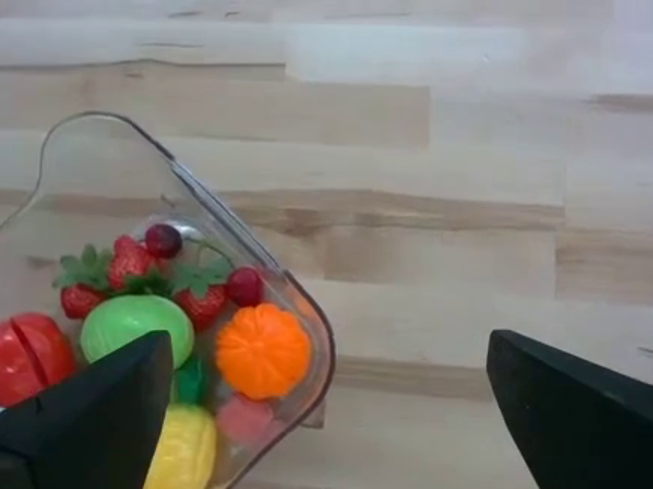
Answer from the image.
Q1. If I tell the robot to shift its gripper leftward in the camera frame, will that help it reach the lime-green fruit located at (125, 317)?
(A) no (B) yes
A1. B

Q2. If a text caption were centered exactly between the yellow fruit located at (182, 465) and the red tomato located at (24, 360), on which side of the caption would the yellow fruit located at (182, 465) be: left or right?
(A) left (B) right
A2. B

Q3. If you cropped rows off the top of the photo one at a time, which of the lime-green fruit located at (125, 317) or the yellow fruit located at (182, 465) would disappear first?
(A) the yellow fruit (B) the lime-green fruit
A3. B

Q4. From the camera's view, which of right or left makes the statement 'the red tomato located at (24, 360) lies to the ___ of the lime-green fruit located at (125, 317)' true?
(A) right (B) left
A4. B

